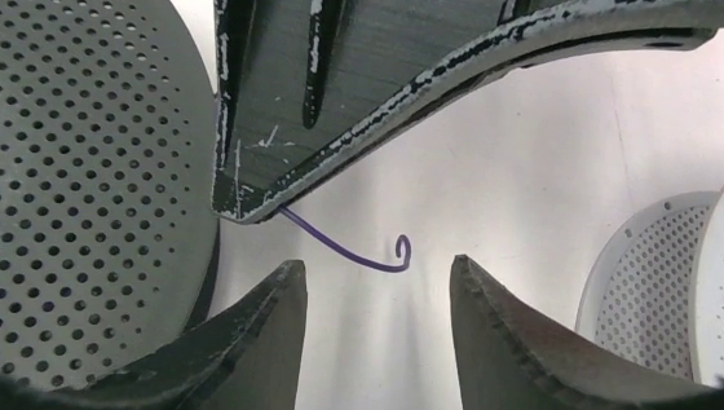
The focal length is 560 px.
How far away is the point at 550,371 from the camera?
74 mm

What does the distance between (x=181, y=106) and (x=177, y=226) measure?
34 mm

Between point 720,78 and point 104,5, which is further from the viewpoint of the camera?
point 720,78

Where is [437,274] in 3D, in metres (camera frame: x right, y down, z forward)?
(0.030, 0.028, 0.226)

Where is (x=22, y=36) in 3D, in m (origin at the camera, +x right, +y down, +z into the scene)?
(-0.090, -0.044, 0.148)

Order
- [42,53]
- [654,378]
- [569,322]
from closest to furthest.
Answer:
[654,378] → [42,53] → [569,322]

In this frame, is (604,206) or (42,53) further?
(604,206)

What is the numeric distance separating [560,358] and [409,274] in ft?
0.47

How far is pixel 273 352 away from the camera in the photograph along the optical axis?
100mm

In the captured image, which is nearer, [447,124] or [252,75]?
[252,75]

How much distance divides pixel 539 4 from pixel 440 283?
143 mm

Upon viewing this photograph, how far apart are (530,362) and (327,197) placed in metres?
0.15

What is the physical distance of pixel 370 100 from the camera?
0.12 m

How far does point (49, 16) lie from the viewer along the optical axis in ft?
0.50

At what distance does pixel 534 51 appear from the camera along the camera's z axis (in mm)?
107

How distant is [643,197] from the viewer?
0.878ft

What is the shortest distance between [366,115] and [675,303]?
0.644ft

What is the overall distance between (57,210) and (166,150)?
0.096 ft

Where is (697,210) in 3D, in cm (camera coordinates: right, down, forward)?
(16.5, 0.2, 26.7)

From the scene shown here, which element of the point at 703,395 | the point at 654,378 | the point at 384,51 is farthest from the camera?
the point at 384,51

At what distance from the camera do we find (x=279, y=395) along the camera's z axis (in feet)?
0.35

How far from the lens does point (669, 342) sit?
0.24 m

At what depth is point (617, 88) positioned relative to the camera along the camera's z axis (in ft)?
0.95
